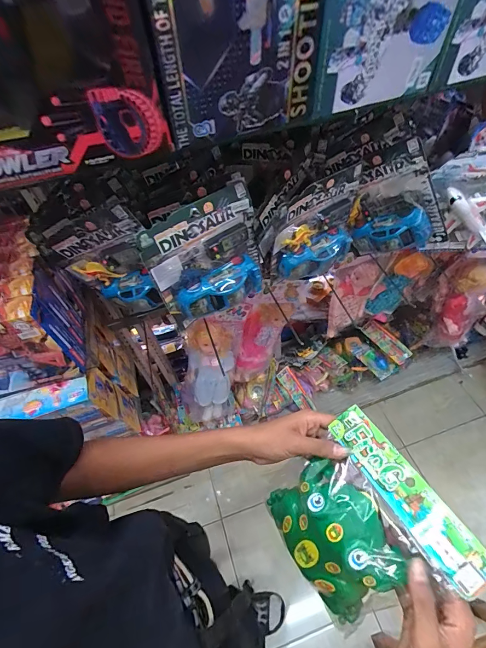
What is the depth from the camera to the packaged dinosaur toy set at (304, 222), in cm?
63.1
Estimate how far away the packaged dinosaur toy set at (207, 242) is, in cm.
56.0
